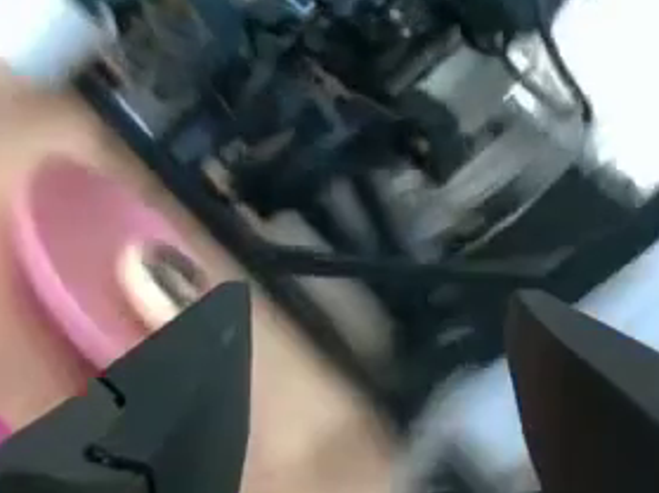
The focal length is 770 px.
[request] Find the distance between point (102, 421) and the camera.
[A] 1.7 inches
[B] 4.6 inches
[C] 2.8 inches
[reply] [C] 2.8 inches
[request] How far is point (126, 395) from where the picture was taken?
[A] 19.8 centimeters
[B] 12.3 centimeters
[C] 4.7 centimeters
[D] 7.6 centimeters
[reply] [D] 7.6 centimeters
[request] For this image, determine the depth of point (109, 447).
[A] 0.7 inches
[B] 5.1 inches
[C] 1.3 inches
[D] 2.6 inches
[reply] [D] 2.6 inches
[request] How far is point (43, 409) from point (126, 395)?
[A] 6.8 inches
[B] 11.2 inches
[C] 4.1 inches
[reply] [B] 11.2 inches
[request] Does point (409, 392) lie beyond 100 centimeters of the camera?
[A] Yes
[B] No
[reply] [B] No
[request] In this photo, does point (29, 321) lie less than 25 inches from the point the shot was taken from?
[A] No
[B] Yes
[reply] [B] Yes
